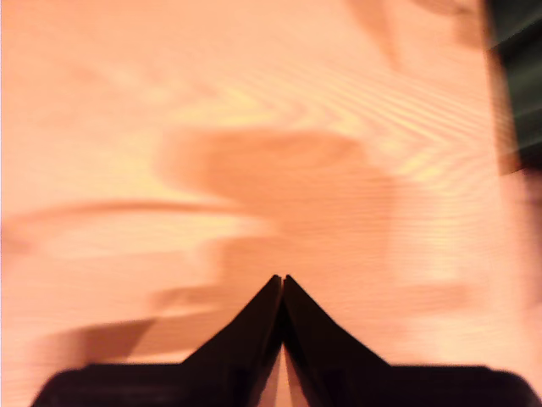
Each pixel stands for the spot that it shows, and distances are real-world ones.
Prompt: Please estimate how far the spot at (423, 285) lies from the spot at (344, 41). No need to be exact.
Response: Approx. 0.15 m

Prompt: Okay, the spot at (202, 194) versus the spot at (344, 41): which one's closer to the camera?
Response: The spot at (202, 194)

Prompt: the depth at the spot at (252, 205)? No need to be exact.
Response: Approx. 0.19 m

